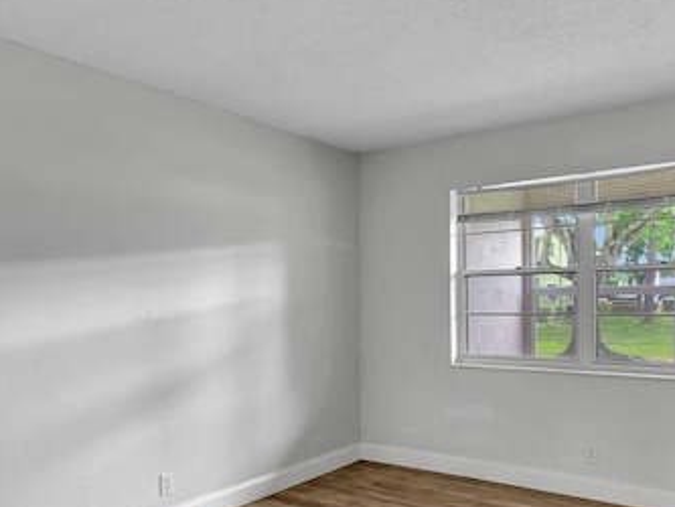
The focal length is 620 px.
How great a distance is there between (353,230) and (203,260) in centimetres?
156

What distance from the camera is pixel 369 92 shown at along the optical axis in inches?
145

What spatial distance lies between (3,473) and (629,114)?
13.1 feet

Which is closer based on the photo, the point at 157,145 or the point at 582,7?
the point at 582,7

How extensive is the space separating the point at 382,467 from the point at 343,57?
10.3 ft

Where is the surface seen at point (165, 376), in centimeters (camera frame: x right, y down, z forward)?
(-99, 72, 363)

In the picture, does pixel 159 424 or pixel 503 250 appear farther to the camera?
pixel 503 250

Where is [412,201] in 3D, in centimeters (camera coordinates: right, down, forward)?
(60, -40, 487)

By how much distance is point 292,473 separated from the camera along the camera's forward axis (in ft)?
14.4

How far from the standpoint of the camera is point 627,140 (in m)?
3.83

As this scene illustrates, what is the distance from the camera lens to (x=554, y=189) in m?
4.24

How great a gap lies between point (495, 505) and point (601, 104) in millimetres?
2632

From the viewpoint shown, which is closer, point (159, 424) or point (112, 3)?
point (112, 3)

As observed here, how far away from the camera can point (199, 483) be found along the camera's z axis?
3.76 metres

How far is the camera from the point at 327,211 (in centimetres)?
488

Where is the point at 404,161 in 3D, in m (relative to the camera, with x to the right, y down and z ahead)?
(0.55, -0.73, 4.94)

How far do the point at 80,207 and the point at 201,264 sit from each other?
0.81 meters

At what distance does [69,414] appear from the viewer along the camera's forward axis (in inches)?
125

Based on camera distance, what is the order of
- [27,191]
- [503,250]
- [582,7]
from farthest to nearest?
[503,250]
[27,191]
[582,7]

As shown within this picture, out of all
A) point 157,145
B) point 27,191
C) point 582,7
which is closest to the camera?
point 582,7

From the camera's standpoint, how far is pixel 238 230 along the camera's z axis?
4141mm

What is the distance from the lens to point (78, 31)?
2.97 metres

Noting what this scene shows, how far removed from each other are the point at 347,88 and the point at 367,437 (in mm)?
2853
